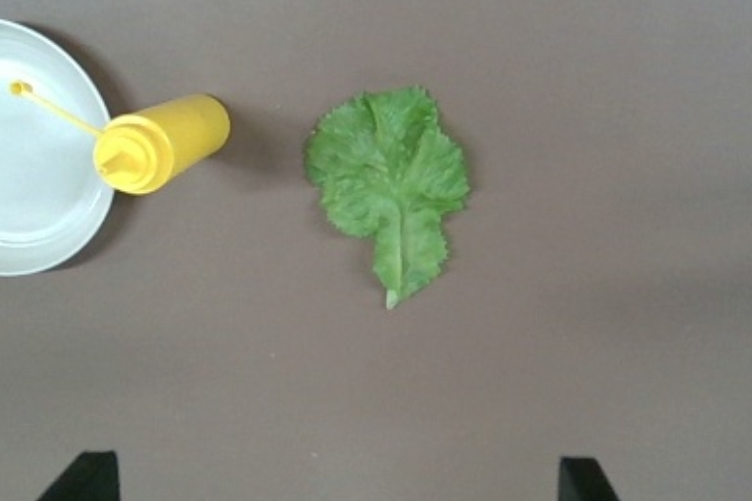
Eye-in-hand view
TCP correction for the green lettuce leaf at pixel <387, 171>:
0.9 centimeters to the right, then 3.7 centimeters up
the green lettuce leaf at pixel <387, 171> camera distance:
56.4 centimeters
